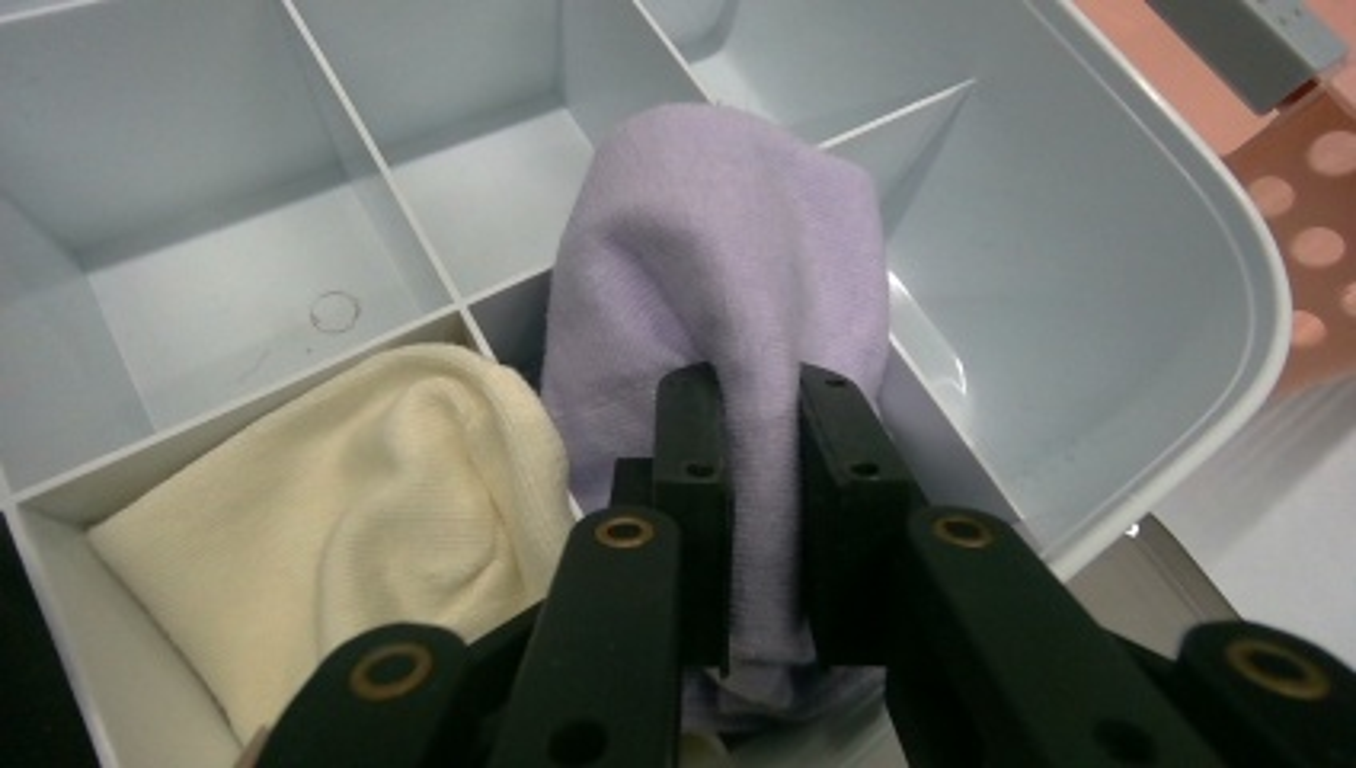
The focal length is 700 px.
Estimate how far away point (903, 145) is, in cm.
15.5
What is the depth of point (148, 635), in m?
0.098
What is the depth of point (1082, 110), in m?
0.133
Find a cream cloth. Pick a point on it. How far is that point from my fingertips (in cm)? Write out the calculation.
Where the fingertips would meet: at (743, 424), depth ≈ 11.2 cm
Cream cloth: at (369, 513), depth ≈ 9.4 cm
Ahead = object depth − fingertip depth = 9.4 − 11.2 = -1.8 cm
Right of the fingertips ≈ -5.3 cm
Down from the fingertips ≈ 1.1 cm
Total distance = √(ahead² + right² + down²) = √((-1.8)² + (-5.3)² + 1.1²) = 5.7 cm
